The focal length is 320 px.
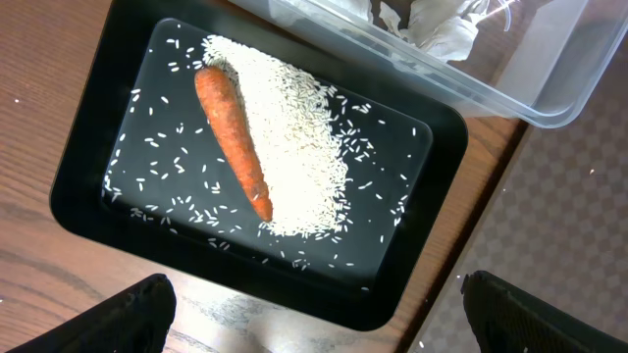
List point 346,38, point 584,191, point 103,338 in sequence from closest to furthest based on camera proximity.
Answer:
point 103,338
point 346,38
point 584,191

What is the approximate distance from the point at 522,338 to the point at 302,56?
0.767ft

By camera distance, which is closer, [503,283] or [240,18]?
[503,283]

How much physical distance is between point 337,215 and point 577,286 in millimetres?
244

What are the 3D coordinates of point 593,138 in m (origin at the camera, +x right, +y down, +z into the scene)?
(0.251, -0.035, 0.286)

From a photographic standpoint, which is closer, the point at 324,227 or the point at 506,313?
the point at 506,313

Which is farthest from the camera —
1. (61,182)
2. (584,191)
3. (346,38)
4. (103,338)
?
(584,191)

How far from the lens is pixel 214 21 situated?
247 mm

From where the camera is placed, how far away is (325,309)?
10.30 inches

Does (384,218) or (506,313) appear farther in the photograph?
(384,218)

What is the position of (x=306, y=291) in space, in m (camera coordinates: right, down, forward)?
(-0.008, 0.098, 0.274)

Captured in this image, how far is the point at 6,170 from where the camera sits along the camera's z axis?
10.31 inches

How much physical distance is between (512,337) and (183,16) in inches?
11.18

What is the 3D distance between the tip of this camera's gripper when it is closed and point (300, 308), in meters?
0.173

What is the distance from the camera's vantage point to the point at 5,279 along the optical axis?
273 mm

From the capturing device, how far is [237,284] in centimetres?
24.8

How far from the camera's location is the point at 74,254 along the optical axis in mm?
273

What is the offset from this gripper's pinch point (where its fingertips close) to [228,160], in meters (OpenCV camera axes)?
(-0.069, -0.047, 0.159)

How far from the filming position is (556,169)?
28.7 centimetres

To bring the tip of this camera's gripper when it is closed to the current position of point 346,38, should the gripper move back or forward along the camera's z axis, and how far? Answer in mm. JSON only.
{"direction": "forward", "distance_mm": 113}

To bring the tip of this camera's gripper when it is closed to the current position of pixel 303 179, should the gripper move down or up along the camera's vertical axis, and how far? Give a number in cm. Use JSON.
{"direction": "up", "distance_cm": 3.2}

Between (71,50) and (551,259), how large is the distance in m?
0.459

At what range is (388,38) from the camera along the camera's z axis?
6.97 inches

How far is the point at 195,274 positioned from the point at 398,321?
18.9 cm

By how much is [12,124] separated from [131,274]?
0.513ft

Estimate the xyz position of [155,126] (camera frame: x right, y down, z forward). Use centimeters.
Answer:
(-13.3, -4.2, 26.1)

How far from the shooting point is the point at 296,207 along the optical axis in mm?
276
